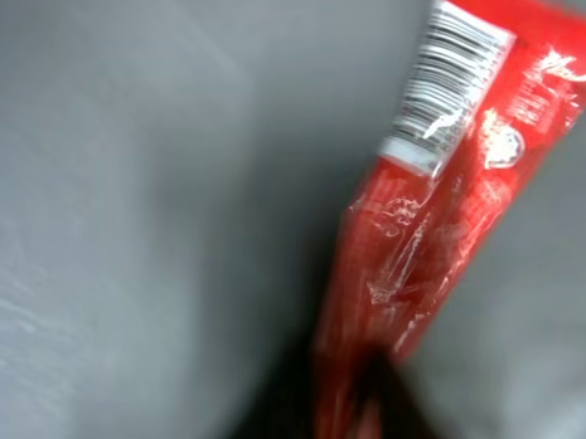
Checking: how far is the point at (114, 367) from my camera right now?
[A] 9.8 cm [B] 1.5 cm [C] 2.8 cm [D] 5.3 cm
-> [A] 9.8 cm
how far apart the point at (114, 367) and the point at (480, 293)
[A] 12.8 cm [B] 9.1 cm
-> [B] 9.1 cm
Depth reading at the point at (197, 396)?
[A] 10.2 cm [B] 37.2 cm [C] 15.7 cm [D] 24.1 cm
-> [A] 10.2 cm
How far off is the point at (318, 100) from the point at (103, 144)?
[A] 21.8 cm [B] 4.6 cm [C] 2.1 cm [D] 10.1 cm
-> [B] 4.6 cm
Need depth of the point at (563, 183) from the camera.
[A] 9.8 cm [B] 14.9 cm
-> [A] 9.8 cm
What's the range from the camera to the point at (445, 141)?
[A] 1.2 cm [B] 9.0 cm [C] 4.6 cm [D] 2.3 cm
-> [B] 9.0 cm
